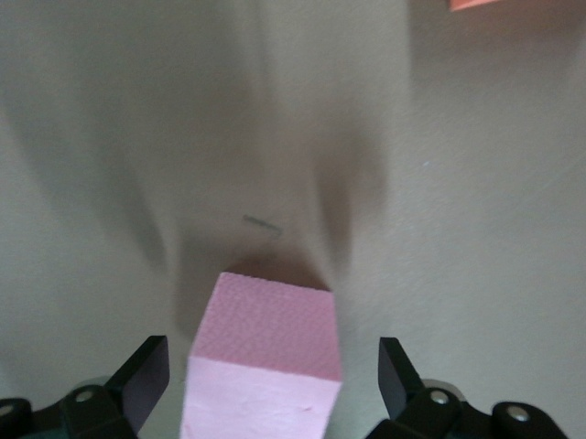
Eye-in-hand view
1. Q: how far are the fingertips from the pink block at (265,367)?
3.5 cm from the fingertips.
